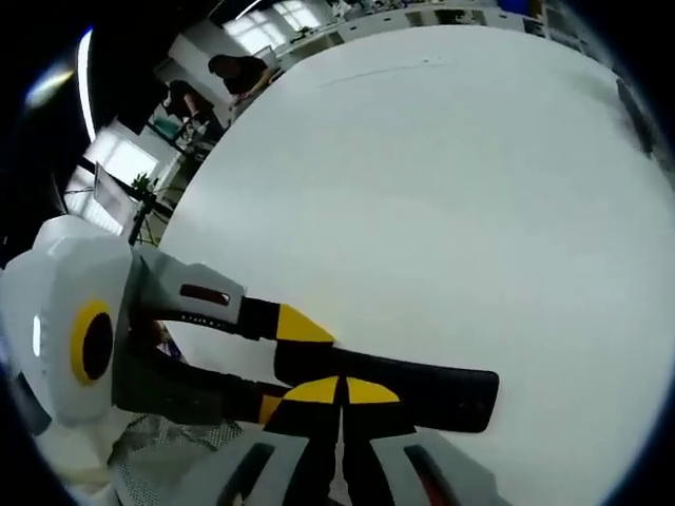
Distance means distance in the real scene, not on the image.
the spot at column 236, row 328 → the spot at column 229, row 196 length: 302 millimetres
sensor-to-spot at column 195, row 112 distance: 1283 millimetres
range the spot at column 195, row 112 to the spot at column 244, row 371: 2208 millimetres
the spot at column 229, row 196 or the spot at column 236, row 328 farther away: The spot at column 229, row 196
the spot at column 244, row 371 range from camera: 184 millimetres
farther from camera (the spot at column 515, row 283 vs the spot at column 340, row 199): The spot at column 340, row 199
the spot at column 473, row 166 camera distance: 147 millimetres
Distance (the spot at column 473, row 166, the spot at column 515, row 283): 104 millimetres
